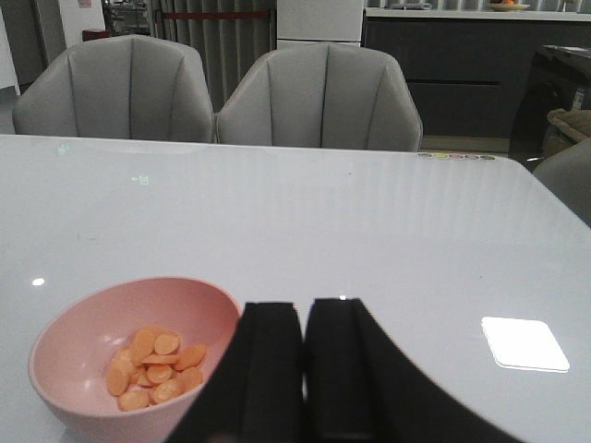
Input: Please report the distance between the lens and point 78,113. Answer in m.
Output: 0.976 metres
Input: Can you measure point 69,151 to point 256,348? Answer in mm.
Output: 981 millimetres
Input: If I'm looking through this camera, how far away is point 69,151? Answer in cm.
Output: 94.0 centimetres
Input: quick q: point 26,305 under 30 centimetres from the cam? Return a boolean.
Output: false
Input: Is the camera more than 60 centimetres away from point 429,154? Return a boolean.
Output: true
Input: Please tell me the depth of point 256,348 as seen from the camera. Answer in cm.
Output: 8.8 centimetres
